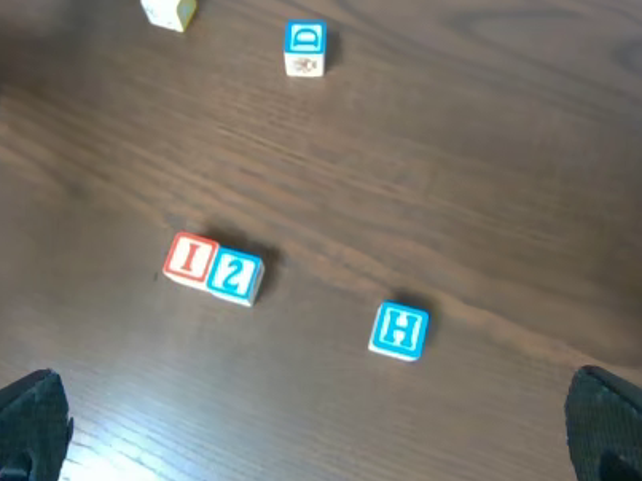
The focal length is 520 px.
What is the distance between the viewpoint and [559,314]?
1.185ft

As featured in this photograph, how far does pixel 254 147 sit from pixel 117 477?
0.808 feet

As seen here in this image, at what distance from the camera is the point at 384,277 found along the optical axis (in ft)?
1.210

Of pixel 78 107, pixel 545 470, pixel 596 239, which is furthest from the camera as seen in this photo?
pixel 78 107

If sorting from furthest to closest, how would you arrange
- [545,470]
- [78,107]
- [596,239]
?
1. [78,107]
2. [596,239]
3. [545,470]

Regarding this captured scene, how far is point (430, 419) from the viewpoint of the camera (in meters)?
0.344

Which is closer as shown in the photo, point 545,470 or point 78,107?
point 545,470

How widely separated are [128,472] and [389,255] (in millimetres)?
226

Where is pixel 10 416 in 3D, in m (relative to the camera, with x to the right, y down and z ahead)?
(-0.049, 0.028, 0.081)

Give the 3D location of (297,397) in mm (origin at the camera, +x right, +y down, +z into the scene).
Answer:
(-16, 104, 348)

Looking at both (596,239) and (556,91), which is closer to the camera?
(596,239)

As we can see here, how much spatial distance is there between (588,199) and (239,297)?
0.862 ft

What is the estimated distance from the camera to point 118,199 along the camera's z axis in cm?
38.5

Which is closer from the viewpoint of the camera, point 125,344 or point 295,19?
point 125,344

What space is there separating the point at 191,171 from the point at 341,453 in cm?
22.6

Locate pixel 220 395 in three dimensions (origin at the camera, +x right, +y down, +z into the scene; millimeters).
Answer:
(-67, 104, 349)

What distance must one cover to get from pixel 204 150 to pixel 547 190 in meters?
0.260

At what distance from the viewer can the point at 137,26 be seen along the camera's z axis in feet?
1.393

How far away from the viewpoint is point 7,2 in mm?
432

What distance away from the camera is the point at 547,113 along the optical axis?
40.1cm

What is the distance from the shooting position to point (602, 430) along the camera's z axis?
82mm

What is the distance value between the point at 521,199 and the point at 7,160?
1.293ft

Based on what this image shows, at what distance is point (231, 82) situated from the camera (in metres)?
0.410
